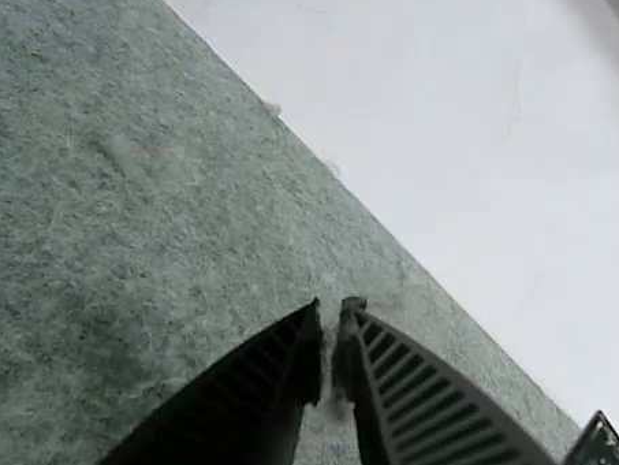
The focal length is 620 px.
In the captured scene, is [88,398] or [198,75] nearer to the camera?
[88,398]

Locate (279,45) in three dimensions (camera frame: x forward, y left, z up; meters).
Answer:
(0.436, 0.021, 0.131)

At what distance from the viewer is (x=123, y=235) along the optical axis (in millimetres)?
279

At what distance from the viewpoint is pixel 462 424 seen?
9.4 cm

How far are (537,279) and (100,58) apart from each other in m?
0.357

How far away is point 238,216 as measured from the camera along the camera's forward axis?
0.352 m

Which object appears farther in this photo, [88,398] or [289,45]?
[289,45]

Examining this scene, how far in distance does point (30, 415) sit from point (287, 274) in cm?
17.2

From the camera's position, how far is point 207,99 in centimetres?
39.9

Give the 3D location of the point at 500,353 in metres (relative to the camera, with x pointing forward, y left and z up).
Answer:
(0.516, -0.163, -0.103)

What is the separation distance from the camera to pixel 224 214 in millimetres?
344

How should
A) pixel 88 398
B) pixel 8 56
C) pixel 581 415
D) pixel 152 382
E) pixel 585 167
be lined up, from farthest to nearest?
pixel 581 415, pixel 585 167, pixel 8 56, pixel 152 382, pixel 88 398

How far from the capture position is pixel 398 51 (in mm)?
422

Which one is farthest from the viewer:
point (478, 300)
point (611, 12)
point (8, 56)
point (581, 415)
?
point (581, 415)

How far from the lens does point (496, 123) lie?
0.433 m

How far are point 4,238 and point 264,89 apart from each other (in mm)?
254

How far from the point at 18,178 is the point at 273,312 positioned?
5.34 inches

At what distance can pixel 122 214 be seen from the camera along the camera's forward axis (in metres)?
0.287

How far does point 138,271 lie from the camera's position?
0.274 metres

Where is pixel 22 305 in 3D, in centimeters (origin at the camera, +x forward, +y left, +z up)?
(22.6, 10.1, -2.6)

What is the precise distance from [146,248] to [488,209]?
280 millimetres

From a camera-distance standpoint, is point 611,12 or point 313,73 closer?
point 611,12

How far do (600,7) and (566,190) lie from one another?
0.129 meters
